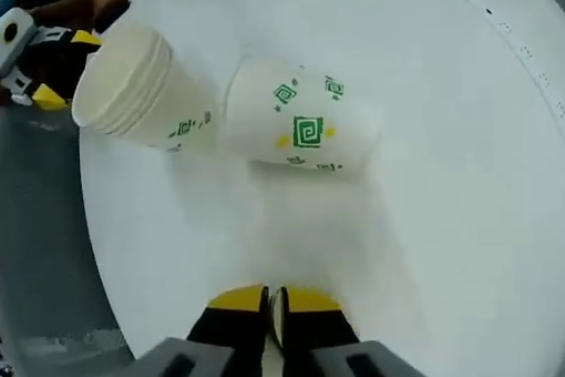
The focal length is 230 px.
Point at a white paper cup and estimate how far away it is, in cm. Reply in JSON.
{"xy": [289, 115], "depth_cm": 11.9}
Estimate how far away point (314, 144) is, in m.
0.124
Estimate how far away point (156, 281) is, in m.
0.187
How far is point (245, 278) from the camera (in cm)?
16.8
